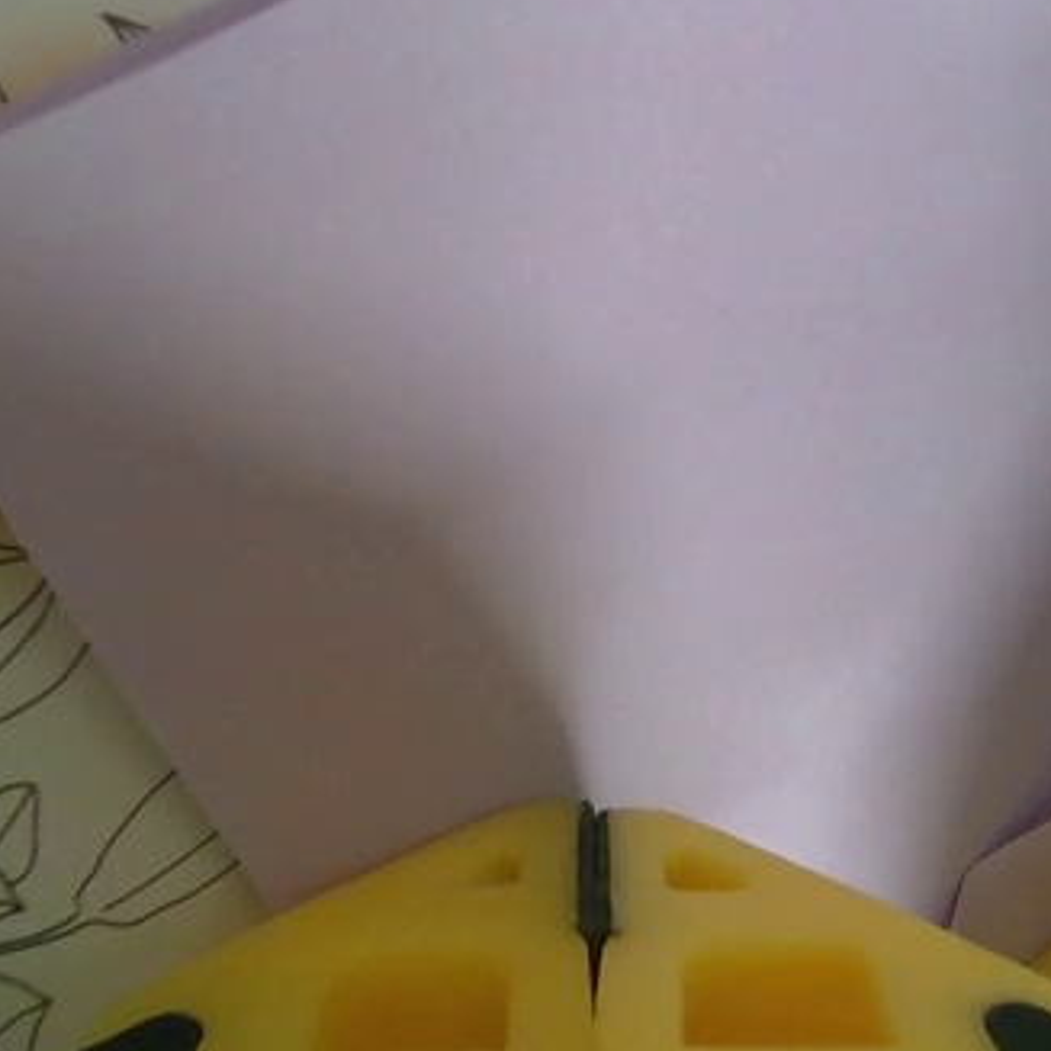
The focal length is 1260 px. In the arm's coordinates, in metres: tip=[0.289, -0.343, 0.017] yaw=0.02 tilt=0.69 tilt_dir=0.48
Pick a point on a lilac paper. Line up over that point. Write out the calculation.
Lilac paper: at (551, 361)
Spot straight below the gripper: (574, 860)
Gap right in the image ≈ -0.003 m
Gap up in the image ≈ 0.039 m
Image right, in the arm's axes = (cos(yaw), sin(yaw)) = (cos(0.02), sin(0.02)) = (1.000, 0.020)
Image up, in the arm's axes = (-sin(yaw), cos(yaw)) = (-0.020, 1.000)
Move = gap right · image right + gap up · image up = -0.003 · (1.000, 0.020) + 0.039 · (-0.020, 1.000) = (-0.004, 0.039) m
Goal = tip + move = (0.289, -0.343) + (-0.004, 0.039) = (0.285, -0.304) m
Distance to move = √((-0.004)² + 0.039²) = 0.039 m
Lined up already (within 0.02 m)? 0.039 ≥ 0.02, so no
